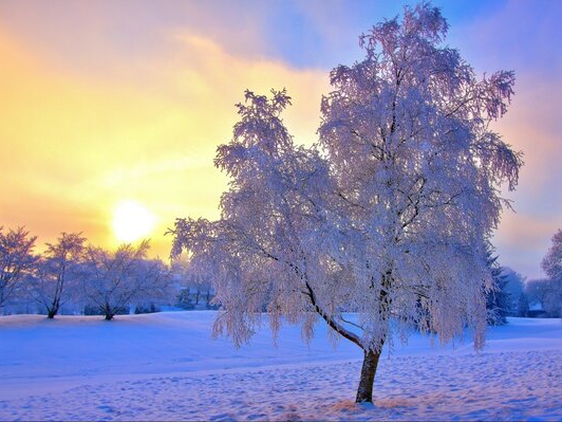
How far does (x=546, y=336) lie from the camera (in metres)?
29.1

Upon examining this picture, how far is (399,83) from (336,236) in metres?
3.88

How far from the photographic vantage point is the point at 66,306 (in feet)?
106

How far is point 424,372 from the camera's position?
1352cm

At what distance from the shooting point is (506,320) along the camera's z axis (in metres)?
43.8

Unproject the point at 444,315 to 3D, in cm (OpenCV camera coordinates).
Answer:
(332, 213, 839)

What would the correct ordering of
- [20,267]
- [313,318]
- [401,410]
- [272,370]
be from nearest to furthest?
[401,410]
[313,318]
[272,370]
[20,267]

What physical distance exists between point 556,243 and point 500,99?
4042cm

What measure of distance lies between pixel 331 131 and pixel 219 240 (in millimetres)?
3156

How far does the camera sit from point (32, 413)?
27.3 feet

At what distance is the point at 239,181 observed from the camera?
8.17 metres

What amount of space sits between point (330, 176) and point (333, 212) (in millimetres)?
975

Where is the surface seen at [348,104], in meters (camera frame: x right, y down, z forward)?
(1.44, -2.29, 8.93)

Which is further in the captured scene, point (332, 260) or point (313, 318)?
point (313, 318)

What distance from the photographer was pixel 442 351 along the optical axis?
21.1 meters

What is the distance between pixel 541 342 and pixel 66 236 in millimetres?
31484

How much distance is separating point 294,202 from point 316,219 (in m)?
0.61

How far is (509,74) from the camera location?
8.40 metres

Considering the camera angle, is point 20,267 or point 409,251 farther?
point 20,267

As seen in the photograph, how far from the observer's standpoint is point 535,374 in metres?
12.1

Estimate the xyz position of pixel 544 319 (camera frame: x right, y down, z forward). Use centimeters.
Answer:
(3311, 1367, 5137)

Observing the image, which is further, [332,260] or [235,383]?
[235,383]

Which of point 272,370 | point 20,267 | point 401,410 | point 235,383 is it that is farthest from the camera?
point 20,267
